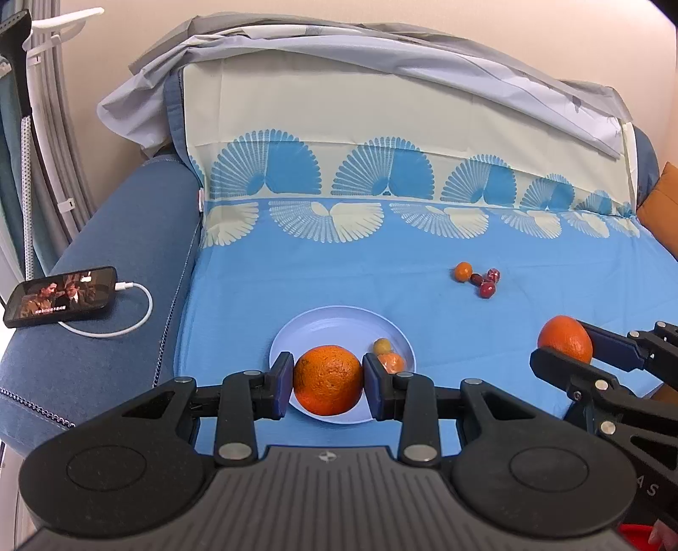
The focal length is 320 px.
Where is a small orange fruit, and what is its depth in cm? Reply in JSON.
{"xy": [328, 374], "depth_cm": 13.2}
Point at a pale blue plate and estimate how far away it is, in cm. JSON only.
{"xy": [351, 328], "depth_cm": 48.4}
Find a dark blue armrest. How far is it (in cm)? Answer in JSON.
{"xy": [151, 251], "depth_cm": 42.4}
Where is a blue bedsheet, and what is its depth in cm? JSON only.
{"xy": [410, 280], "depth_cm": 59.2}
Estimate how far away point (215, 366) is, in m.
0.418
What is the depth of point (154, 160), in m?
0.646
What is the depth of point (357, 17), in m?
0.635
